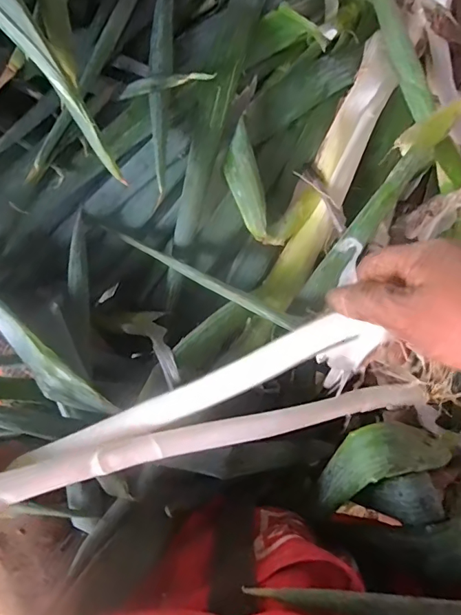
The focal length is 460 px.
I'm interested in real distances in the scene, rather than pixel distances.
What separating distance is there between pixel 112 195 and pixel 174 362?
0.185 metres

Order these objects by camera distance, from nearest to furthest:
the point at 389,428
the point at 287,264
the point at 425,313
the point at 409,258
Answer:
1. the point at 425,313
2. the point at 409,258
3. the point at 389,428
4. the point at 287,264

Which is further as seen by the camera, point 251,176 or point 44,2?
point 251,176

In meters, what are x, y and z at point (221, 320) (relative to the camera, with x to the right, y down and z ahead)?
(-0.007, 0.011, 0.401)

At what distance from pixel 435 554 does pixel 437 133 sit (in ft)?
1.214

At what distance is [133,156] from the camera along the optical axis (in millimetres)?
444

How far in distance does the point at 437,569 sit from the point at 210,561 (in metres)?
0.169

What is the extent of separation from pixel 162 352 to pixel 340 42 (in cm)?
39.4

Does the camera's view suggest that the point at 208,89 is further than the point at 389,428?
Yes

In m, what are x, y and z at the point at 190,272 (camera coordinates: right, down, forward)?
(-0.037, -0.032, 0.417)

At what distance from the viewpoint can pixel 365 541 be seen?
374mm

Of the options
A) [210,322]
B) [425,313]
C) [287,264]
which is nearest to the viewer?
[425,313]

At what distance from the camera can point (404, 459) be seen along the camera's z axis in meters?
0.333

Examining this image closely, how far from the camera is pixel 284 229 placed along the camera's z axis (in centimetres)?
45.8

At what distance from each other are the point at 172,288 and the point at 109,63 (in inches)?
9.12

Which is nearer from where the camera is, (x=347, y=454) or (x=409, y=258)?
(x=409, y=258)

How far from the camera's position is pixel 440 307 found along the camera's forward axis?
24.4 cm

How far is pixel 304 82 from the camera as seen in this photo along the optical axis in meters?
0.479

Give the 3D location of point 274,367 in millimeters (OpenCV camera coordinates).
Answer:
(31, 42, 319)

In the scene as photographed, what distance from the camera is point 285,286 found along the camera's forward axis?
433 millimetres

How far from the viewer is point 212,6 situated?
46.8 cm

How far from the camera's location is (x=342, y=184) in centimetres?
47.7

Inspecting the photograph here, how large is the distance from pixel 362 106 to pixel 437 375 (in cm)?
28.1
